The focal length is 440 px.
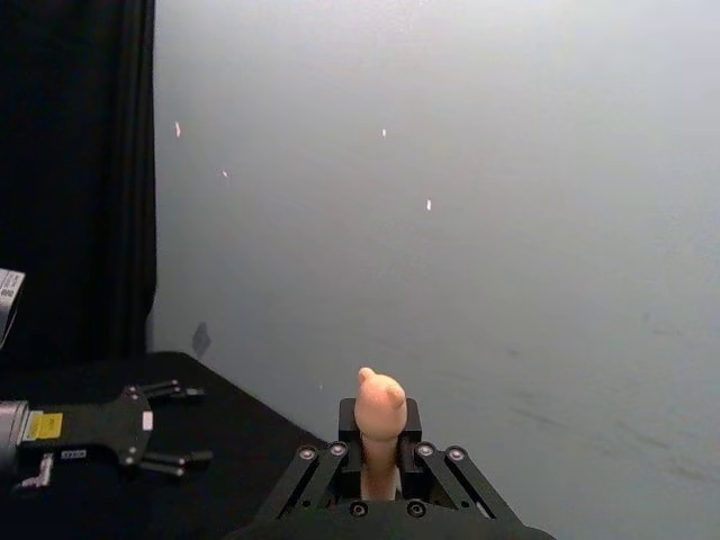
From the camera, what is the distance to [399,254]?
1.806ft

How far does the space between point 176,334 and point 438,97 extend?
0.73 meters

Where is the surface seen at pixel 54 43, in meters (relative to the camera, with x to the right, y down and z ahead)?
(-0.575, -0.431, 0.832)

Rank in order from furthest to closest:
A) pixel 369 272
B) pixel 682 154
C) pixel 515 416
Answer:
pixel 369 272, pixel 515 416, pixel 682 154

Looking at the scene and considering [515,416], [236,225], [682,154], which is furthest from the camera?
[236,225]

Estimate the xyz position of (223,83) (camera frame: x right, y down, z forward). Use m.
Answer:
(-0.239, -0.332, 0.783)

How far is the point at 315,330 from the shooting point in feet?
2.16

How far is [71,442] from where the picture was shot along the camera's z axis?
0.36 metres

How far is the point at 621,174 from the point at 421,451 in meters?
0.36

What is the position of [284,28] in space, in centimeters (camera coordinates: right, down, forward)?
(-11.3, -36.9, 67.1)

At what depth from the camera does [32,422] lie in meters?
0.37

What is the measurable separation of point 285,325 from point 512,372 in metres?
0.37

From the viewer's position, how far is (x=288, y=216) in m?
0.69

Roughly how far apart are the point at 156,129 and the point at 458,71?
720 millimetres

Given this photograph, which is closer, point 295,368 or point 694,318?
point 694,318

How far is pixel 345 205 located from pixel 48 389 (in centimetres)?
56.6

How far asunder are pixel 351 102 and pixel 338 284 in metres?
0.25

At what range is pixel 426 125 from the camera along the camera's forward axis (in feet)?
1.69

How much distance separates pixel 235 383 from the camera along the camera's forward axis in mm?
801

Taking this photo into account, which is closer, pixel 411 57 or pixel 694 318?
pixel 694 318

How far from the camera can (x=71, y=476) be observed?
51.1cm

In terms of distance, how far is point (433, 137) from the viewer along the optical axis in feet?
1.68
